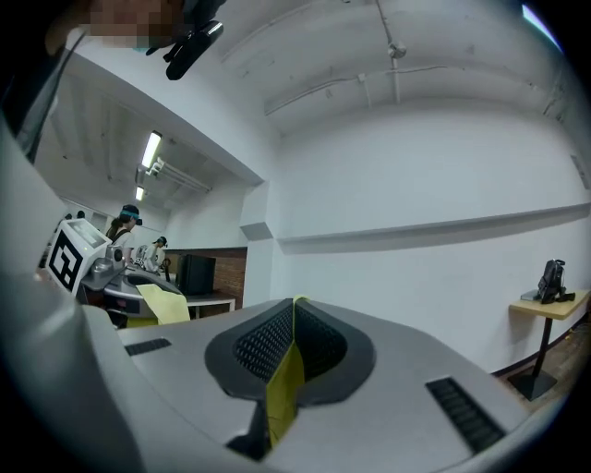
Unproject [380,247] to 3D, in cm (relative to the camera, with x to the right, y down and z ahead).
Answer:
(69.6, 10.9, 103.8)

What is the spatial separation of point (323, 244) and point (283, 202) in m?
0.616

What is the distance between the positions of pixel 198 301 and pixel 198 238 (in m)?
1.716

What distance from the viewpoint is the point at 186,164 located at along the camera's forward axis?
8.089ft

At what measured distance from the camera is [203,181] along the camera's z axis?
293.6 cm

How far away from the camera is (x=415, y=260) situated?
868 mm

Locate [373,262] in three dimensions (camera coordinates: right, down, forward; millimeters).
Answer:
(633, 238, 1043)

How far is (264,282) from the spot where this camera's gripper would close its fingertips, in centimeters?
134.6

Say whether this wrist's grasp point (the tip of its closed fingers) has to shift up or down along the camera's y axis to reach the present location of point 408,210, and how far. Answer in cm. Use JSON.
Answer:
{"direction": "up", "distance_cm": 22.6}

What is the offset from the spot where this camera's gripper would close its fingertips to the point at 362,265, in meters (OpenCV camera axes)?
(0.562, 0.213, 0.980)

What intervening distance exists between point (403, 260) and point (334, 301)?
0.666 meters

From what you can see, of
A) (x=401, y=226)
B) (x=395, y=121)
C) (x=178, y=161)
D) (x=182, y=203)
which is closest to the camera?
(x=401, y=226)

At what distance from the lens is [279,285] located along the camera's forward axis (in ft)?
4.591

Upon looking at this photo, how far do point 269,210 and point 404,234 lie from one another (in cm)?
124.9

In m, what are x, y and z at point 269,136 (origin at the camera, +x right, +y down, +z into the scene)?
(-0.360, -1.296, 1.606)

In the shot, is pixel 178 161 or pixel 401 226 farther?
pixel 178 161

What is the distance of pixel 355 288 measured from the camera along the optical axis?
107.0 cm

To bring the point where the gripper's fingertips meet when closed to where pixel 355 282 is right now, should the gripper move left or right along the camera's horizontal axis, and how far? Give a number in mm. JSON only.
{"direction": "right", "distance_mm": 501}

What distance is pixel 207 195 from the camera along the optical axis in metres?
2.759

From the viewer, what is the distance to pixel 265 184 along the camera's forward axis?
1480 mm

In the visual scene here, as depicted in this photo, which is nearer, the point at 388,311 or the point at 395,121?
the point at 388,311

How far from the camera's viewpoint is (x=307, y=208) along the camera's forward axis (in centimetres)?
130.6

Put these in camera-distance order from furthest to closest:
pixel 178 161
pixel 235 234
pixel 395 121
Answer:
pixel 178 161 > pixel 235 234 > pixel 395 121

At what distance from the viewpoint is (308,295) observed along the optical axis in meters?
1.273

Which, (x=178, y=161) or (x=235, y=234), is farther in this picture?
(x=178, y=161)

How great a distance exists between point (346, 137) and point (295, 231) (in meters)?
1.153

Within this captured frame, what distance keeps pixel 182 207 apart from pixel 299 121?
431.9 centimetres
